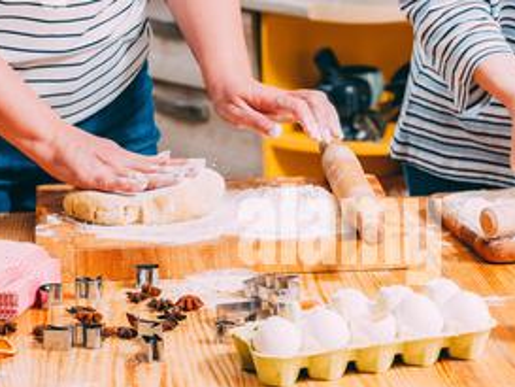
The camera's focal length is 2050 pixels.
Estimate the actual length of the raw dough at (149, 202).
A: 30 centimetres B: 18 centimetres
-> B
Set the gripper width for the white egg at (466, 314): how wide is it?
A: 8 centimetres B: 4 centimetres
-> B
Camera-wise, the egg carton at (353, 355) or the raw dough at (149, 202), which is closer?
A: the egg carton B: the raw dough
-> A
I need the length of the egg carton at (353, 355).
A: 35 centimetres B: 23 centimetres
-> B
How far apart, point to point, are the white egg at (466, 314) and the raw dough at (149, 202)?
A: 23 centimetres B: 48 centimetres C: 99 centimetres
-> B
